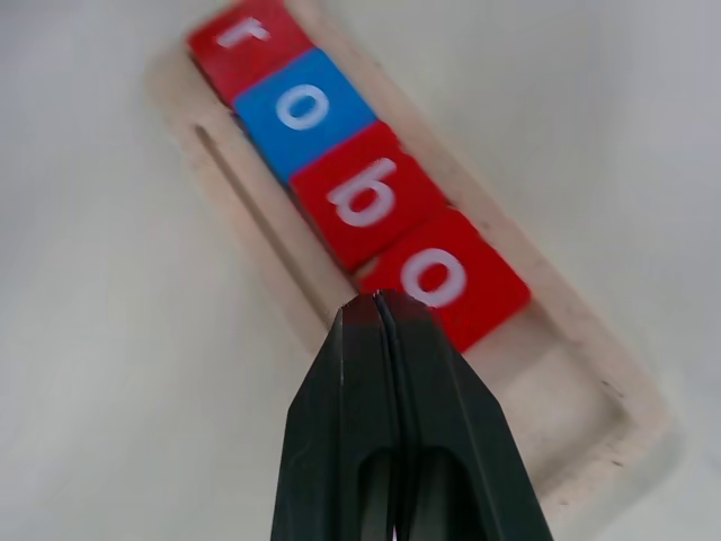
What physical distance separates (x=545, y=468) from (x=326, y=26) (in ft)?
0.45

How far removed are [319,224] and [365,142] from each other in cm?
2.6

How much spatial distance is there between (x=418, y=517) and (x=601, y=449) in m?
0.07

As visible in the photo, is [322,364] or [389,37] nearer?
[322,364]

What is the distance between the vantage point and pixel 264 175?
129 millimetres

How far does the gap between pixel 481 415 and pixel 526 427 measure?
0.05m

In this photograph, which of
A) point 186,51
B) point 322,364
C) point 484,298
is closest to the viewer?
point 322,364

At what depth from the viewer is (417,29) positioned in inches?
5.54

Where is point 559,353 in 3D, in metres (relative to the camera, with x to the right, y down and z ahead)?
(0.051, 0.021, 0.110)

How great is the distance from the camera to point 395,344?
0.07m

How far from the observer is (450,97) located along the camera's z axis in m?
0.13

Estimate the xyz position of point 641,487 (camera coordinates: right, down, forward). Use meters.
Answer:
(0.066, 0.050, 0.101)

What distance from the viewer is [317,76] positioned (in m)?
0.13

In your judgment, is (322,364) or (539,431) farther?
(539,431)

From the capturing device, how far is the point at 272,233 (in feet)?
0.41

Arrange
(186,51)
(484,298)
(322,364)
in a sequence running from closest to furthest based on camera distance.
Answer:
(322,364), (484,298), (186,51)

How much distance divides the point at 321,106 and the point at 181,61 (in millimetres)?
59

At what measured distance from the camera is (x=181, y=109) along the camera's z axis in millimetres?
142

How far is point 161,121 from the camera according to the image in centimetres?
14.6

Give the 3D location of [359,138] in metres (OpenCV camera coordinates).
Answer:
(0.002, -0.035, 0.119)

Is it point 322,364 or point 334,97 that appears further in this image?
point 334,97

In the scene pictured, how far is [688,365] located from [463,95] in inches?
3.66

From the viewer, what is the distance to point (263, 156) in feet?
0.43
